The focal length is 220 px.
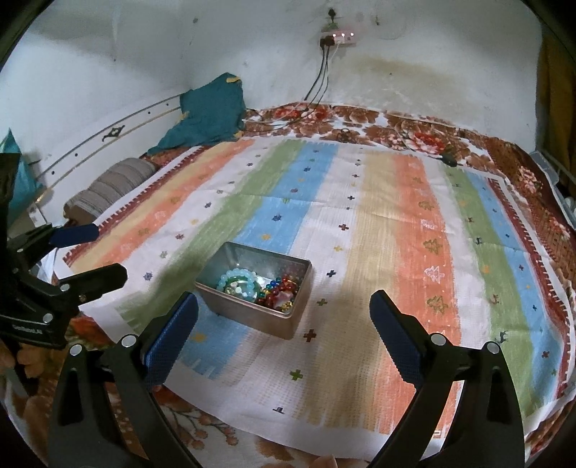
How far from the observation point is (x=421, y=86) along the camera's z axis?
0.71 m

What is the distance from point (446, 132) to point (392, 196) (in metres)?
0.64

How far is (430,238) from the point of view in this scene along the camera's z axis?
38.7 centimetres

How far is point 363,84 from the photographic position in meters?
0.83

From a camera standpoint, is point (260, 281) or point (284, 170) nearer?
point (260, 281)

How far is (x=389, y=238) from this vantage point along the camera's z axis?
0.40m

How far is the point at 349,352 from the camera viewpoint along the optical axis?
9.81 inches

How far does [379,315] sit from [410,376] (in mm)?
40

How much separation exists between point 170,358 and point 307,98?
1189 mm

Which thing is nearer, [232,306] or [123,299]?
[232,306]

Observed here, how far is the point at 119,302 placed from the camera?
0.31 meters

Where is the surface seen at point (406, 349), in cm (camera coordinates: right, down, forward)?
(4.7, 4.5, 7.1)

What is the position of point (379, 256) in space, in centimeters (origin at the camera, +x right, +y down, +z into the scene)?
(16.5, 3.7, 36.9)

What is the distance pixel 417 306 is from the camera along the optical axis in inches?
11.34

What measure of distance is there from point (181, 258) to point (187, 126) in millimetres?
810

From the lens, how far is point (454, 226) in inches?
15.93

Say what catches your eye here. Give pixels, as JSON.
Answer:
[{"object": "blue bracelet", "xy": [239, 283]}]

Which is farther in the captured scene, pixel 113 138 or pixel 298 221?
pixel 113 138
